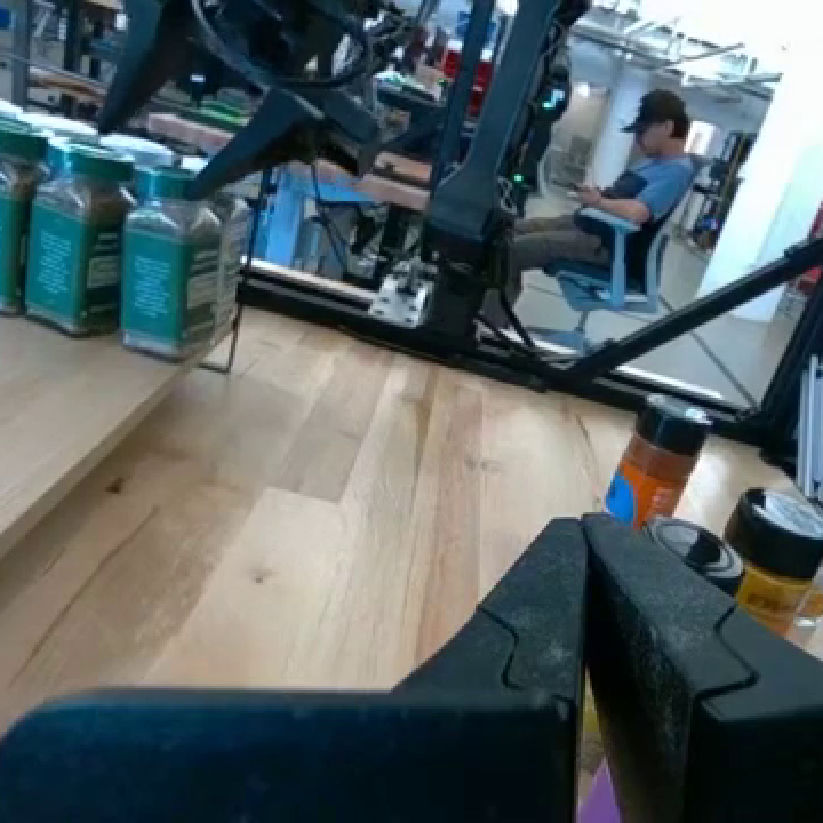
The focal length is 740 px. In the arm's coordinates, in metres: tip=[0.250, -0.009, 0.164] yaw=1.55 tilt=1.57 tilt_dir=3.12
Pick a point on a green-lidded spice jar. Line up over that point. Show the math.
Green-lidded spice jar: pixel (81, 202)
Spot straight below the gripper: below the picture
Offset right in the picture ≈ -0.245 m
Offset up in the picture ≈ 0.328 m
Picture right, in the arm's axes = (cos(yaw), sin(yaw)) = (cos(1.55), sin(1.55)) = (0.021, 1.000)
Picture up, in the arm's axes = (-sin(yaw), cos(yaw)) = (-1.000, 0.021)
Move = offset right × picture right + offset up × picture up = -0.245 × (0.021, 1.000) + 0.328 × (-1.000, 0.021) = (-0.333, -0.238) m
Goal = tip + move = (0.250, -0.009) + (-0.333, -0.238) = (-0.083, -0.247) m
Distance to move = √((-0.333)² + (-0.238)²) = 0.409 m
Lined up before moving (within 0.02 m)? 0.409 ≥ 0.02, so no
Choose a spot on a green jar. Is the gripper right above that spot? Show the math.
Green jar: pixel (1, 168)
Spot straight below the gripper: below the picture
Offset right in the picture ≈ -0.290 m
Offset up in the picture ≈ 0.329 m
Picture right, in the arm's axes = (cos(yaw), sin(yaw)) = (cos(1.55), sin(1.55)) = (0.021, 1.000)
Picture up, in the arm's axes = (-sin(yaw), cos(yaw)) = (-1.000, 0.021)
Move = offset right × picture right + offset up × picture up = -0.290 × (0.021, 1.000) + 0.329 × (-1.000, 0.021) = (-0.335, -0.283) m
Goal = tip + move = (0.250, -0.009) + (-0.335, -0.283) = (-0.085, -0.292) m
Distance to move = √((-0.335)² + (-0.283)²) = 0.439 m
Lined up (within 0.02 m)? 0.439 ≥ 0.02, so no
